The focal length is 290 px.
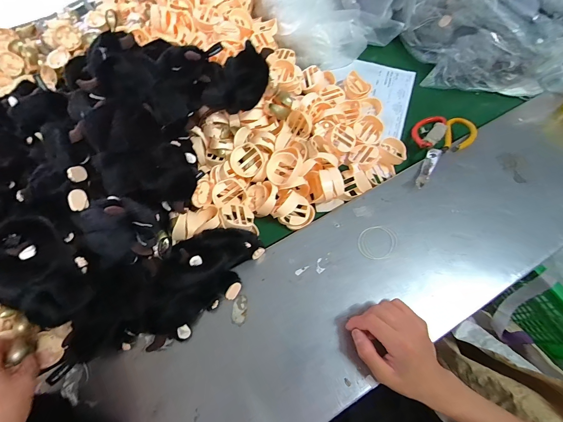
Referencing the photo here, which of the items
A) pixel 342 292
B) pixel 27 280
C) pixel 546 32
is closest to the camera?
pixel 27 280

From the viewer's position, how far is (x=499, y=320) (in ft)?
2.196

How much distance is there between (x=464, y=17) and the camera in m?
0.590

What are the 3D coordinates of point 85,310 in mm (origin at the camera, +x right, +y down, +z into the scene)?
(-239, 121, 348)

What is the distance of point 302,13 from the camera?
60.1 cm

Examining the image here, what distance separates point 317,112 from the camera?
0.571 m

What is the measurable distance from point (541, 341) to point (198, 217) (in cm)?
85.7

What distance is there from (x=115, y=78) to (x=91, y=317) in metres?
0.317

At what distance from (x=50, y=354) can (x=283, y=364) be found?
341 mm

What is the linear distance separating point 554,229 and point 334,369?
42.3cm

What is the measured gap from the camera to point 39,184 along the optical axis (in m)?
0.367

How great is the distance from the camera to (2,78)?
625mm

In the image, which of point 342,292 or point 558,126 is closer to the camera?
point 342,292

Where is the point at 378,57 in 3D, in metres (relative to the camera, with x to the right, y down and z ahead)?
(0.238, -0.376, 0.702)

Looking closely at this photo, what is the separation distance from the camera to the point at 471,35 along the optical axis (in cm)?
57.4

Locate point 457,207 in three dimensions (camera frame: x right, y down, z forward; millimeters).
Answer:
(294, -5, 479)

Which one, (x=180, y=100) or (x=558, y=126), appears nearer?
(x=180, y=100)

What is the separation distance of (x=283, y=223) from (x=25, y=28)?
0.786 m

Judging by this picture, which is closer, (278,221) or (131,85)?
(131,85)

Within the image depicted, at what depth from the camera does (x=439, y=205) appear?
481 millimetres

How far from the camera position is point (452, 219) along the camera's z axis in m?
0.475

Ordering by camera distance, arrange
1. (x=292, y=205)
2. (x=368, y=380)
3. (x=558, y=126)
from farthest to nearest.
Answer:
(x=558, y=126) → (x=292, y=205) → (x=368, y=380)

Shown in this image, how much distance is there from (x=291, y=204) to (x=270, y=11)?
0.475m
